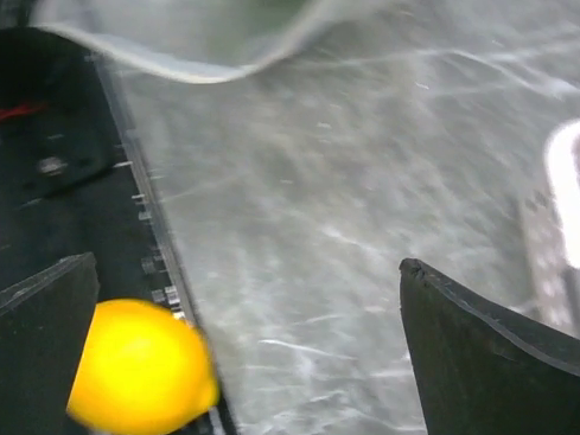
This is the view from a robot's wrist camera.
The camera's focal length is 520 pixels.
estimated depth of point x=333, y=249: 0.312 metres.
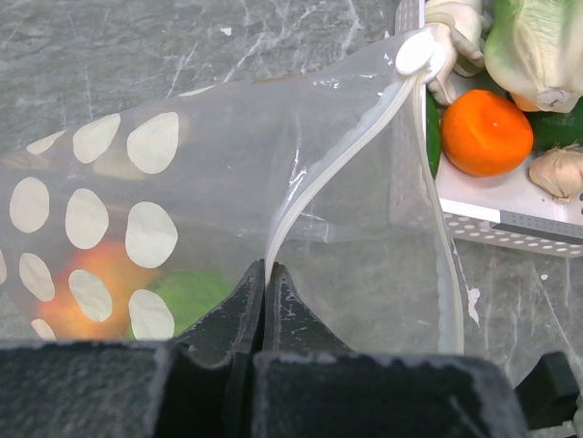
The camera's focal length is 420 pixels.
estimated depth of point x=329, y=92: 0.147 metres.
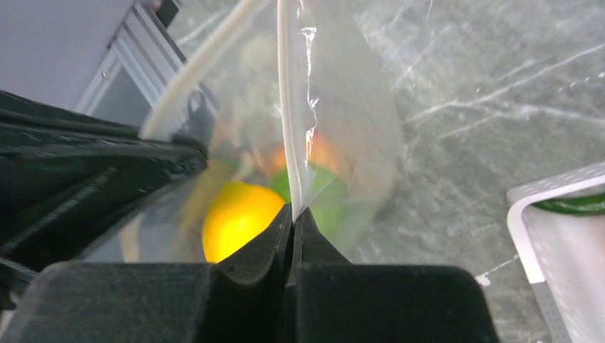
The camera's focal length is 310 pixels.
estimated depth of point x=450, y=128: 0.319 metres.
